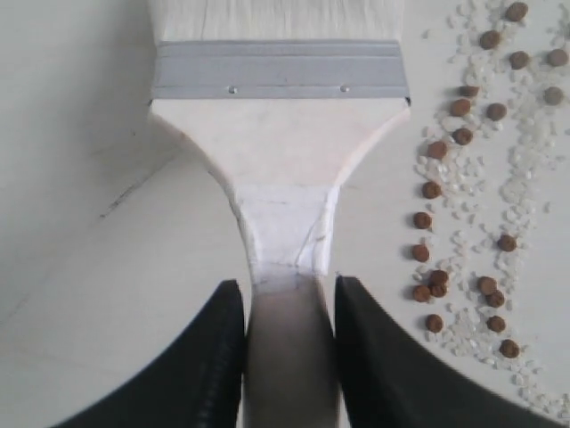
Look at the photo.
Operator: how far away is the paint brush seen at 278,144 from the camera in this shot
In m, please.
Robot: 0.103m
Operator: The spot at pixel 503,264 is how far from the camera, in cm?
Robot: 19.8cm
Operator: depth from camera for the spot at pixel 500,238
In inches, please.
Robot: 7.7in
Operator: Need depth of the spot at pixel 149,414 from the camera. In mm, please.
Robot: 62mm
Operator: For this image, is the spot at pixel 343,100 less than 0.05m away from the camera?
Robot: nope
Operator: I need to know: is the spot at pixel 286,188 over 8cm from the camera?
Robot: yep
